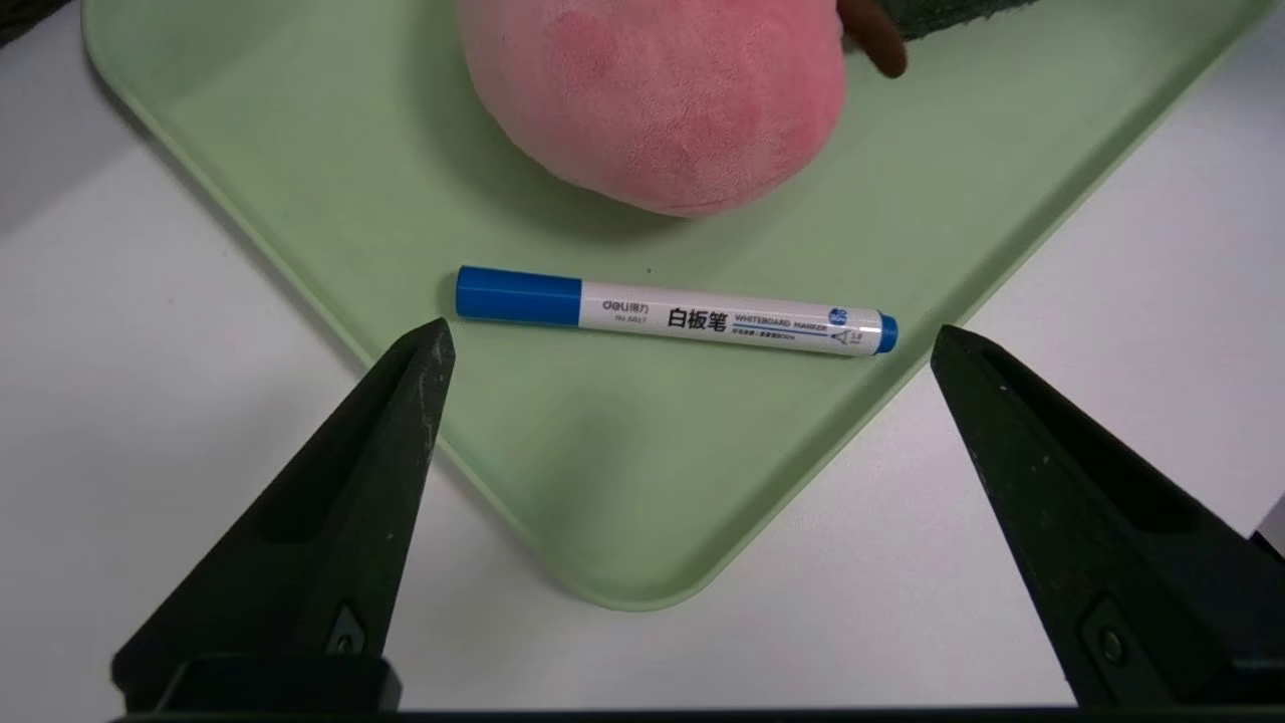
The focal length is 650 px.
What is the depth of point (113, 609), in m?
0.192
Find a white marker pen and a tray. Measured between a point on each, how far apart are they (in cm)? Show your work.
White marker pen: pixel (519, 297), depth ≈ 20.1 cm
Tray: pixel (635, 443), depth ≈ 21.4 cm
Gap across the image ≈ 5.9 cm
Depth gap = 21.4 - 20.1 = 1.3 cm
Distance = √(gap across the image² + depth gap²) = √(5.9² + 1.3²) = 6.0 cm
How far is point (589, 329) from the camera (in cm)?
21.6
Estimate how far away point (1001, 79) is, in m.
0.247
